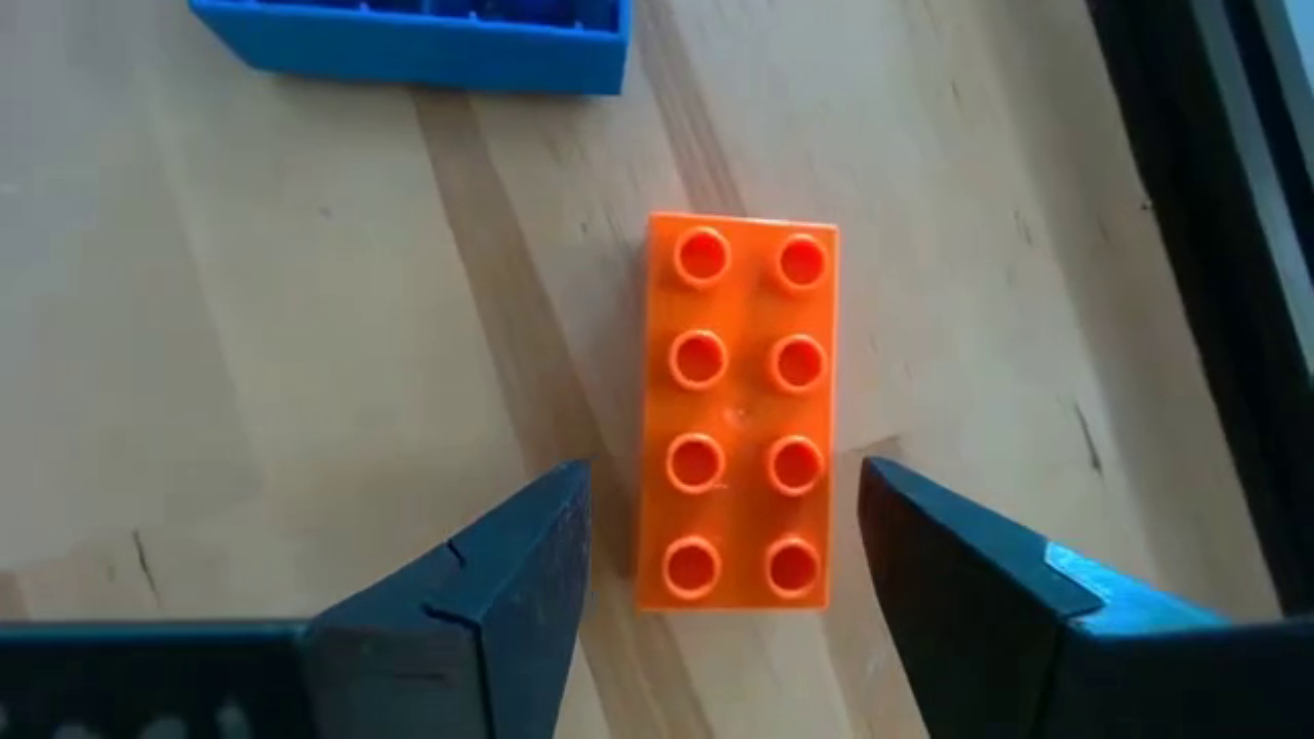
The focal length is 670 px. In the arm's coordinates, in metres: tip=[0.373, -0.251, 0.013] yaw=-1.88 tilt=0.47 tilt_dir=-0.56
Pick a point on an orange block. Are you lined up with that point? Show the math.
Orange block: at (744, 411)
Where the gripper would land: (734, 482)
Offset right in the image ≈ 0.000 m
Offset up in the image ≈ 0.012 m
Image right, in the arm's axes = (cos(yaw), sin(yaw)) = (cos(-1.88), sin(-1.88)) = (-0.304, -0.953)
Image up, in the arm's axes = (-sin(yaw), cos(yaw)) = (0.953, -0.304)
Move = offset right × image right + offset up × image up = 0.000 × (-0.304, -0.953) + 0.012 × (0.953, -0.304) = (0.011, -0.004) m
Target = tip + move = (0.373, -0.251) + (0.011, -0.004) = (0.384, -0.255) m
Distance to move = √(0.011² + (-0.004)²) = 0.012 m
Lined up (within 0.02 m)? 0.012 < 0.02, so yes
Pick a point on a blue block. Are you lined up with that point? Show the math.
Blue block: at (411, 42)
Where the gripper would land: (734, 482)
Offset right in the image ≈ -0.053 m
Offset up in the image ≈ 0.070 m
Image right, in the arm's axes = (cos(yaw), sin(yaw)) = (cos(-1.88), sin(-1.88)) = (-0.304, -0.953)
Image up, in the arm's axes = (-sin(yaw), cos(yaw)) = (0.953, -0.304)
Move = offset right × image right + offset up × image up = -0.053 × (-0.304, -0.953) + 0.070 × (0.953, -0.304) = (0.083, 0.029) m
Target = tip + move = (0.373, -0.251) + (0.083, 0.029) = (0.456, -0.222) m
Distance to move = √(0.083² + 0.029²) = 0.088 m
Lined up (within 0.02 m)? 0.088 ≥ 0.02, so no
